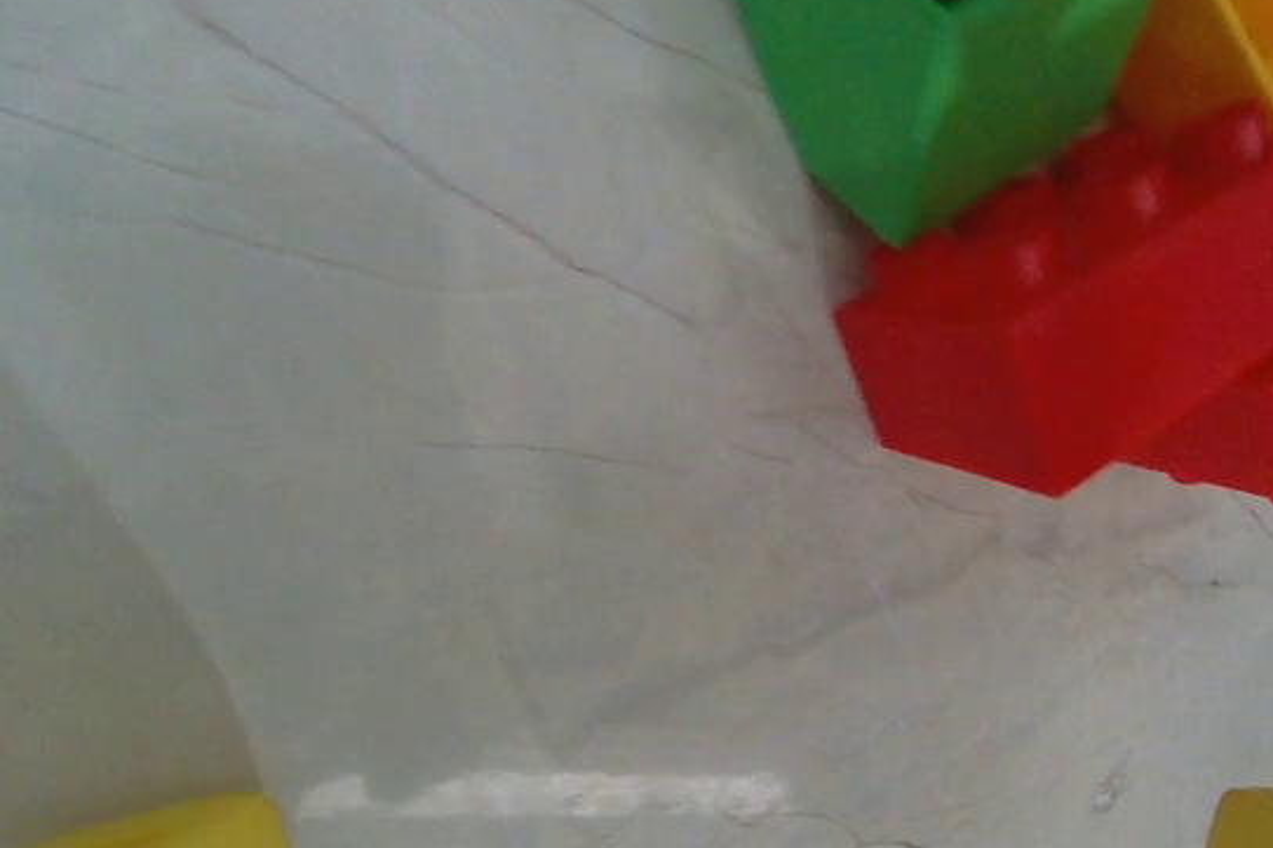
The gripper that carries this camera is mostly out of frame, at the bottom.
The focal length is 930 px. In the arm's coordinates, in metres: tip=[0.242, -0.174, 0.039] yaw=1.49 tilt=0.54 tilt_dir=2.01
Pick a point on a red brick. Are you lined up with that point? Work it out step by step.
Red brick: pixel (1102, 313)
Spot straight below the gripper: (658, 749)
Gap right in the picture ≈ 0.033 m
Gap up in the picture ≈ 0.053 m
Picture right, in the arm's axes = (cos(yaw), sin(yaw)) = (cos(1.49), sin(1.49)) = (0.081, 0.997)
Picture up, in the arm's axes = (-sin(yaw), cos(yaw)) = (-0.997, 0.081)
Move = gap right × picture right + gap up × picture up = 0.033 × (0.081, 0.997) + 0.053 × (-0.997, 0.081) = (-0.050, 0.037) m
New position = tip + move = (0.242, -0.174) + (-0.050, 0.037) = (0.192, -0.137) m
Length of the move = √((-0.050)² + 0.037²) = 0.062 m
Lined up (within 0.02 m)? 0.062 ≥ 0.02, so no
